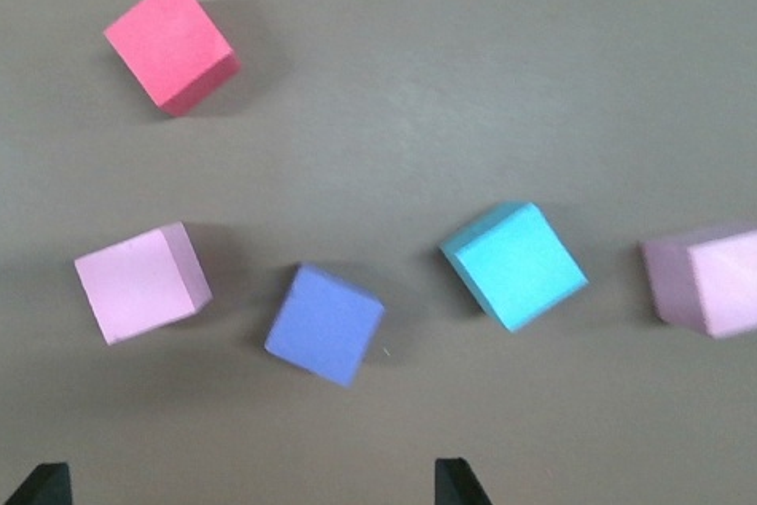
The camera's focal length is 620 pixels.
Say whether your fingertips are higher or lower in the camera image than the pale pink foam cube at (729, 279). Lower
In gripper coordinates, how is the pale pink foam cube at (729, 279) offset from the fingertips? Right 28.4 centimeters; up 1.1 centimeters; forward 21.8 centimeters
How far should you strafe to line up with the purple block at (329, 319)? Right 3.5 centimeters
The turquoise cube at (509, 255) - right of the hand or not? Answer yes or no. Yes
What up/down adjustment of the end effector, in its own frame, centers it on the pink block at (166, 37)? Up 16.1 centimeters
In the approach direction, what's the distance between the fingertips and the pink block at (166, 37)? Approximately 24.1 centimeters
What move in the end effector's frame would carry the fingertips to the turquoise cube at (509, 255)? Right 14.8 centimeters; up 2.5 centimeters; forward 22.8 centimeters
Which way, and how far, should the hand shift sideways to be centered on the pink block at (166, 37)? Left 6.7 centimeters
